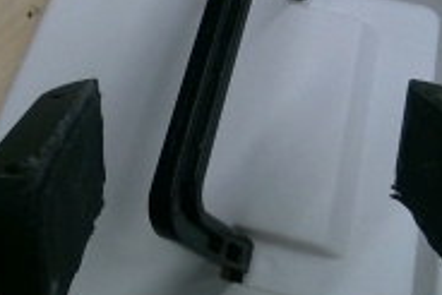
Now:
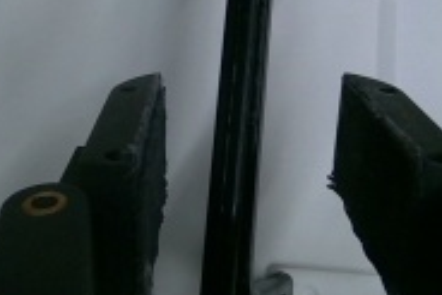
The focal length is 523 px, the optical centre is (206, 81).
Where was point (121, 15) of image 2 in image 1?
[147, 16]
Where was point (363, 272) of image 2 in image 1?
[326, 252]
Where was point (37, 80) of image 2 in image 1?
[73, 56]
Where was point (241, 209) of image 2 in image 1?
[195, 129]
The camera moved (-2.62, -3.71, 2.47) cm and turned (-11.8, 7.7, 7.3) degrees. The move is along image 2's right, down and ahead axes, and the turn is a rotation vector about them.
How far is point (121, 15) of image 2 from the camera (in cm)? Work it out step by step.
Same point in image 1: (147, 16)
Lens distortion: small
Without the rotation = (147, 16) rotated by (11.8, -7.7, -7.3) degrees = (54, -88)
Disparity in y = -88 - 15 = -103 px
Pixels from centre = -88 - 81 = -169 px
Depth = (focal length * move down - pixels from centre * move ahead) / disparity = (523 * (-3.71) - (-169) * 2.47) / (-103) = (-1940.33 - (-417.43)) / (-103) = -1522.9 / (-103) = 14.8 cm
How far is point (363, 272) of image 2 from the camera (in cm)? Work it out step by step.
Same point in image 1: (326, 252)
Lens distortion: small
Without the rotation = (326, 252) rotated by (11.8, -7.7, -7.3) degrees = (263, 125)
Disparity in y = 125 - 272 = -147 px
Pixels from centre = 125 - 81 = 44 px
Depth = (focal length * move down - pixels from centre * move ahead) / disparity = (523 * (-3.71) - 44 * 2.47) / (-147) = (-1940.33 - 108.68) / (-147) = -2049.01 / (-147) = 13.9 cm
